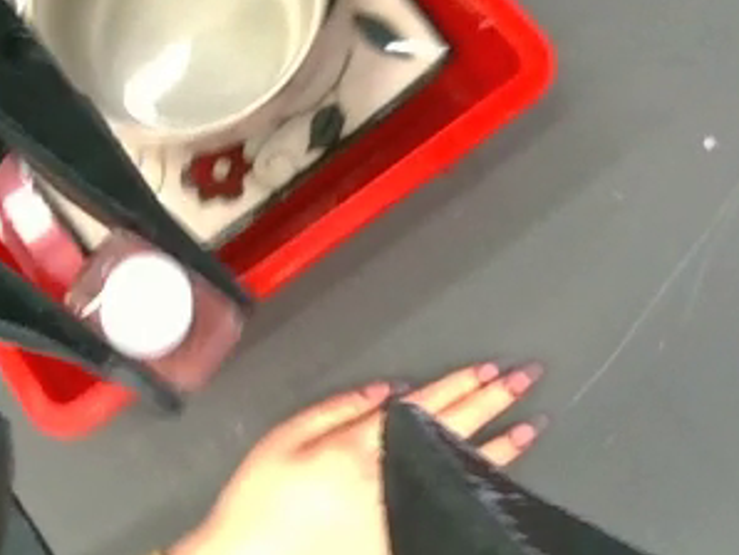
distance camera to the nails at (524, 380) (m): 0.496
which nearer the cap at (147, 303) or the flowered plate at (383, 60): cap
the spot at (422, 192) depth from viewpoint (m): 0.523
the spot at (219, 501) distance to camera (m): 0.501
